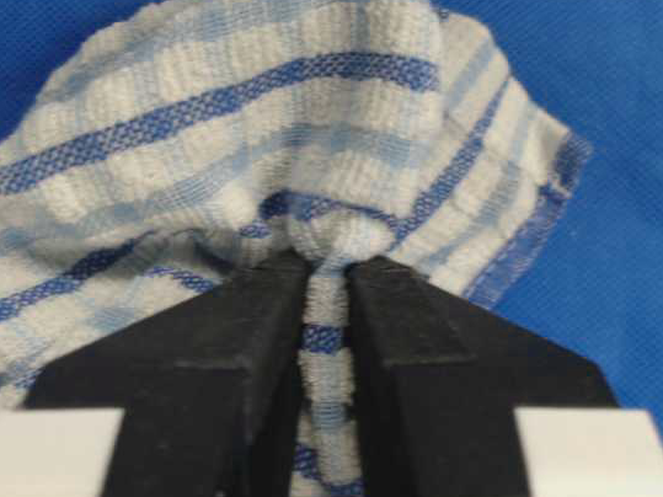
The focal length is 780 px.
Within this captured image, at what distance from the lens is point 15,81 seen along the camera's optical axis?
0.592 ft

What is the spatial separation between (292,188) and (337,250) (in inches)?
0.66

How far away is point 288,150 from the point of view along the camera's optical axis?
14.3 centimetres

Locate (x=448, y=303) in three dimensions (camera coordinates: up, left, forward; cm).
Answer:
(-0.8, -1.8, 11.9)

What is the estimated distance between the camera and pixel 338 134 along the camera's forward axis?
0.136 meters

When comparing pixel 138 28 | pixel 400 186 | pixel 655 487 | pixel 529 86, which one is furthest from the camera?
pixel 529 86

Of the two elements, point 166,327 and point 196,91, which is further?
point 196,91

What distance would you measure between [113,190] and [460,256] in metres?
0.068

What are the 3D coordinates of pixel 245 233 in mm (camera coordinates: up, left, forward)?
(3, 16, 142)

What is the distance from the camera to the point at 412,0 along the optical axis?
129 mm

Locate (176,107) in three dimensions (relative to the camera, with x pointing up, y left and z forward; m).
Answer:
(0.025, 0.027, 0.136)

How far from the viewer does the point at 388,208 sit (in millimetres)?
131

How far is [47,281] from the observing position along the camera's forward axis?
142 mm

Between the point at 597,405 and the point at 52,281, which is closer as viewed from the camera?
the point at 597,405

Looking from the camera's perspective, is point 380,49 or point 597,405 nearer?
point 597,405

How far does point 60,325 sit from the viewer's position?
0.109 meters

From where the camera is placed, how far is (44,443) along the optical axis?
88 millimetres

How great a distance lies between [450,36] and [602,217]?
62 mm

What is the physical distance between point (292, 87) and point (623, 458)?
0.272 ft

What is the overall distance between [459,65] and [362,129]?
0.033 metres

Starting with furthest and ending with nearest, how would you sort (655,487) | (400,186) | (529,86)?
(529,86), (400,186), (655,487)

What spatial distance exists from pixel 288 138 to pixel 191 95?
1.9 cm

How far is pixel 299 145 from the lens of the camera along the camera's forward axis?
14.1cm
